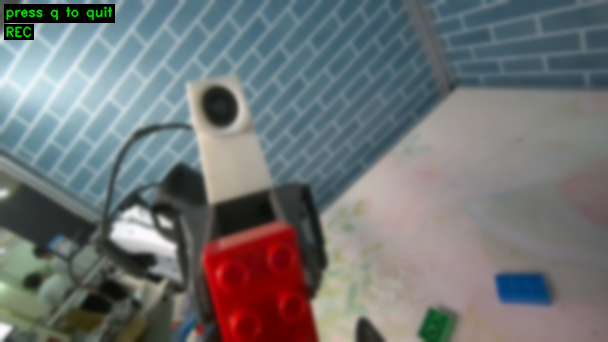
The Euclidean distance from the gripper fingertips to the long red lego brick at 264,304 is 0.030 metres.
